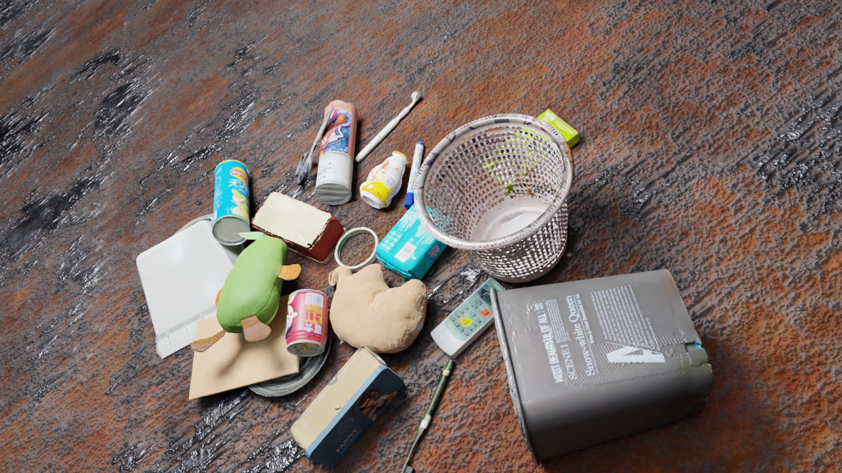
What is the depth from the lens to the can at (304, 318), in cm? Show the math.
Edge pixels: (308, 288), (305, 356)
Real size parallel to the image plane ≈ 11.1 cm
Apparent size = √((308 - 305)² + (356 - 288)²) = 68 px
Focal length ≈ 600 px
Depth = focal length · real size / apparent size = 600 · 11.1 / 68 = 97.9 cm
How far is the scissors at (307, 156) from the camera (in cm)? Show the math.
Edge pixels: (332, 106), (296, 183)
Real size parallel to the image plane ≈ 16.9 cm
Apparent size = √((332 - 296)² + (183 - 106)²) = 85 px
Depth = focal length · real size / apparent size = 600 · 16.9 / 85 = 119.3 cm
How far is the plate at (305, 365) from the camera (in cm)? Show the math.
Edge pixels: (249, 389), (331, 332)
Real size parallel to the image plane ≈ 17.1 cm
Apparent size = √((331 - 249)² + (389 - 332)²) = 100 px
Depth = focal length · real size / apparent size = 600 · 17.1 / 100 = 102.6 cm
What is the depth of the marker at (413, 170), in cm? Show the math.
Edge pixels: (420, 141), (407, 208)
Real size parallel to the image plane ≈ 12.8 cm
Apparent size = √((420 - 407)² + (208 - 141)²) = 68 px
Depth = focal length · real size / apparent size = 600 · 12.8 / 68 = 112.9 cm
